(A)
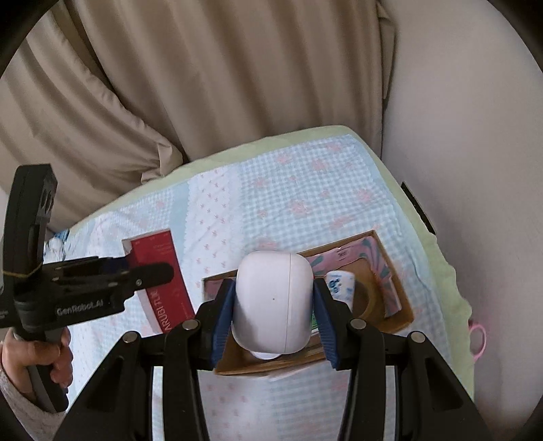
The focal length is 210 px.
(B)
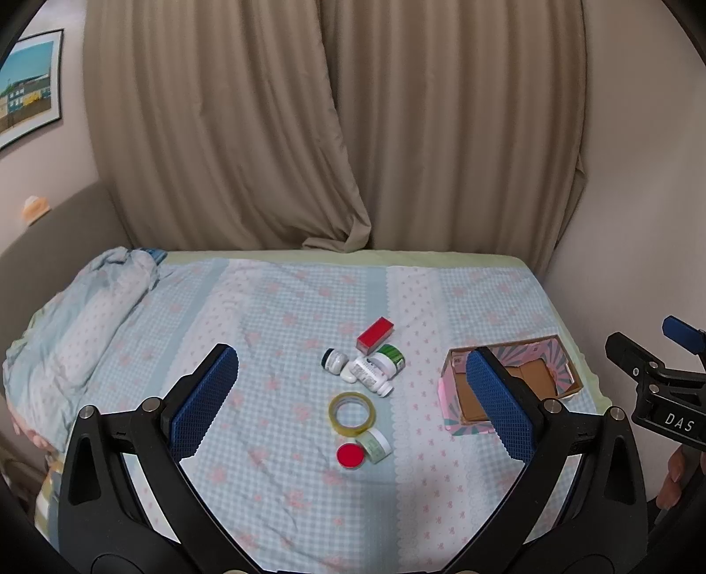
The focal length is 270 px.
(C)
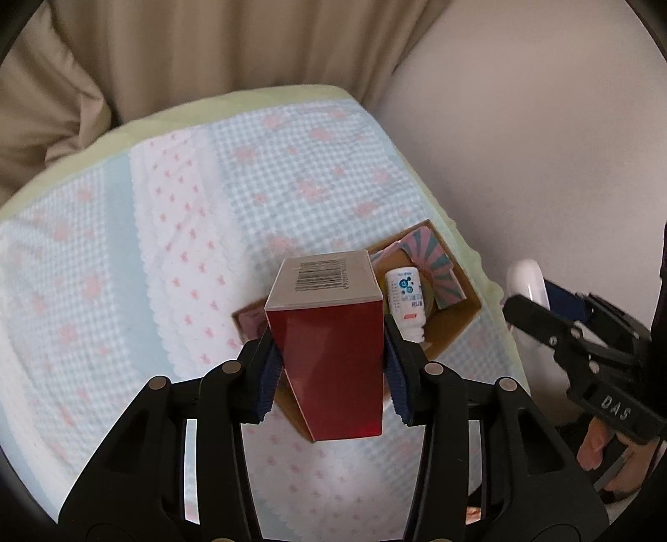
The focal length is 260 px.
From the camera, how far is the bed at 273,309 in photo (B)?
The distance from the camera to the bed at 273,309 in photo (B) is 77.5 centimeters.
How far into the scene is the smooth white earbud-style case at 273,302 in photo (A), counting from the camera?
The distance between the lens and the smooth white earbud-style case at 273,302 in photo (A) is 10.6 centimeters.
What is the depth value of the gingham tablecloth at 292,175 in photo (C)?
The distance from the camera to the gingham tablecloth at 292,175 in photo (C) is 43.1 centimeters.
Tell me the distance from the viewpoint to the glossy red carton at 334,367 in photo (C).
The camera sees the glossy red carton at 334,367 in photo (C) at a depth of 9.1 centimeters.
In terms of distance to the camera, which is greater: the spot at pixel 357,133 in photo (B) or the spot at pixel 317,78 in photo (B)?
When the spot at pixel 357,133 in photo (B) and the spot at pixel 317,78 in photo (B) are compared by camera distance, the farther is the spot at pixel 357,133 in photo (B).
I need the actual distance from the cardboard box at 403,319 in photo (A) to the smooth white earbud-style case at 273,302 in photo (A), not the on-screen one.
Taking depth into account, the cardboard box at 403,319 in photo (A) and the smooth white earbud-style case at 273,302 in photo (A) are 25.3 centimeters apart.
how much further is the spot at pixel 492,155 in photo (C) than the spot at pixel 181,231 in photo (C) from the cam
With the spot at pixel 181,231 in photo (C) set to zero depth, the spot at pixel 492,155 in photo (C) sits at 16.7 centimeters.
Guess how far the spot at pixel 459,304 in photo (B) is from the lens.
In camera coordinates, the spot at pixel 459,304 in photo (B) has a depth of 77.4 centimeters.
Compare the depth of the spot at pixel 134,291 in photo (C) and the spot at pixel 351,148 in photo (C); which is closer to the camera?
Comparing how far the spot at pixel 134,291 in photo (C) and the spot at pixel 351,148 in photo (C) are from the camera, the nearer is the spot at pixel 134,291 in photo (C).
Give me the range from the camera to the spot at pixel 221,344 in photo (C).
Relative to the camera, the spot at pixel 221,344 in photo (C) sits at a depth of 30.9 centimeters.
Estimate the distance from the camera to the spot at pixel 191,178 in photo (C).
The spot at pixel 191,178 in photo (C) sits 37.8 centimeters from the camera.
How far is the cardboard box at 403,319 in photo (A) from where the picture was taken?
The cardboard box at 403,319 in photo (A) sits 24.3 centimeters from the camera.
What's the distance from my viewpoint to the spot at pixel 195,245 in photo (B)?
The spot at pixel 195,245 in photo (B) lies at roughly 109.1 centimeters from the camera.
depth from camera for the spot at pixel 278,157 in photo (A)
The spot at pixel 278,157 in photo (A) is at a depth of 59.0 centimeters.
